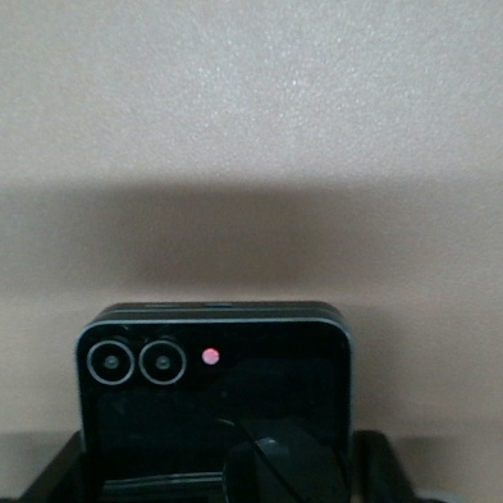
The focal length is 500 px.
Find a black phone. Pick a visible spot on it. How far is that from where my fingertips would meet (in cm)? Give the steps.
Where the fingertips would meet: pixel (231, 449), depth ≈ 16.4 cm
Black phone: pixel (214, 402), depth ≈ 12.5 cm
Ahead = object depth − fingertip depth = 12.5 − 16.4 = -3.9 cm
Right of the fingertips ≈ -0.2 cm
Down from the fingertips ≈ -2.7 cm
Straight-line distance = √(ahead² + right² + down²) = √((-3.9)² + (-0.2)² + (-2.7)²) = 4.7 cm
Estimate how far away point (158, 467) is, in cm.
12.9
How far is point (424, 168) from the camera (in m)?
0.13
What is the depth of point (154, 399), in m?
0.12
